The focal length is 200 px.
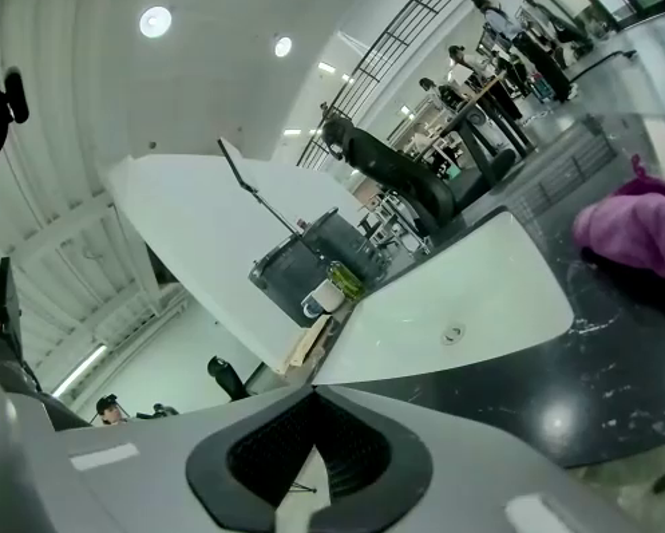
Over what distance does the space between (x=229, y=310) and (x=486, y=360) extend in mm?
1148

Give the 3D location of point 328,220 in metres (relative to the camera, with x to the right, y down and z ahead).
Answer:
(-0.041, -0.515, 2.238)

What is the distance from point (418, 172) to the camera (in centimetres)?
83.7

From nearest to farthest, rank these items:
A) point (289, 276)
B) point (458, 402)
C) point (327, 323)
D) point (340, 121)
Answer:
point (458, 402), point (327, 323), point (340, 121), point (289, 276)

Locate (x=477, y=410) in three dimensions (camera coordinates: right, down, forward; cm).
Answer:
(10.9, 10.1, 11.1)

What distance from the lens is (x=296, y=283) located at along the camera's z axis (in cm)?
149.3

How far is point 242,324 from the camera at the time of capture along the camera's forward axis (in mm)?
1020

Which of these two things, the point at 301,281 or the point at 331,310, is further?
the point at 301,281

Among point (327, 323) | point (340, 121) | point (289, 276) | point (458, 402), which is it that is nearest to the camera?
point (458, 402)

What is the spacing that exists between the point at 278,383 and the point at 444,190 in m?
0.965

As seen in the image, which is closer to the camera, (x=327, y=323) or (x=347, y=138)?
(x=327, y=323)

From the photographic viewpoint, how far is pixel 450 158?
328.4 cm

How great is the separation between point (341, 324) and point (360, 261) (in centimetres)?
164.6

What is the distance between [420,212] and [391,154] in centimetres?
32.7

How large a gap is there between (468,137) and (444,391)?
98.0cm

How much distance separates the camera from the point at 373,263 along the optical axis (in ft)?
7.302

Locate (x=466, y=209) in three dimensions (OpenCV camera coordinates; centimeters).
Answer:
(54.4, -23.7, 74.8)

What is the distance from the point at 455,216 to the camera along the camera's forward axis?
0.810 m

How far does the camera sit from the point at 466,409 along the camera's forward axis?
11.8cm

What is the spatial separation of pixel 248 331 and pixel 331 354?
751 millimetres

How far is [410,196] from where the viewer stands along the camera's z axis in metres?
0.990

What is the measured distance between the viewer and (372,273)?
212.6 centimetres

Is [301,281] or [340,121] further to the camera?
[301,281]
